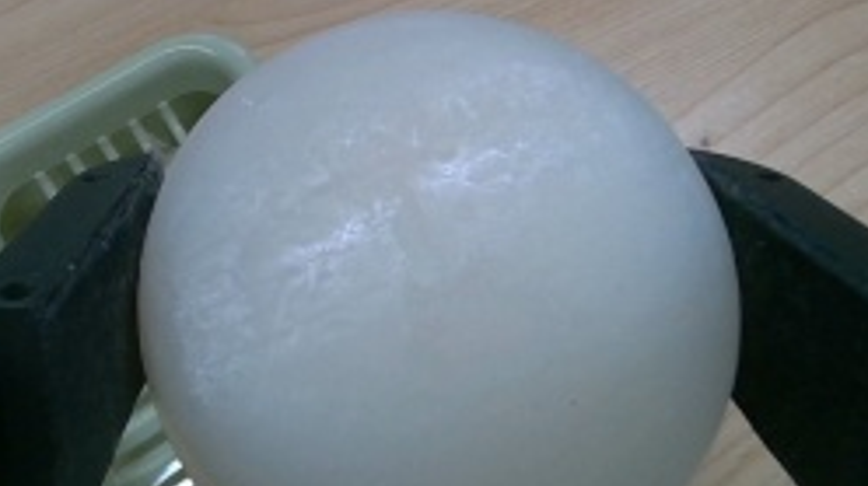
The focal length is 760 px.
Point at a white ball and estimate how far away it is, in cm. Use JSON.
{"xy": [442, 298], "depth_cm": 6.9}
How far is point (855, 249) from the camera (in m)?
0.073
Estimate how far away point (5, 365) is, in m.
0.066
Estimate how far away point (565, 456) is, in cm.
6.8
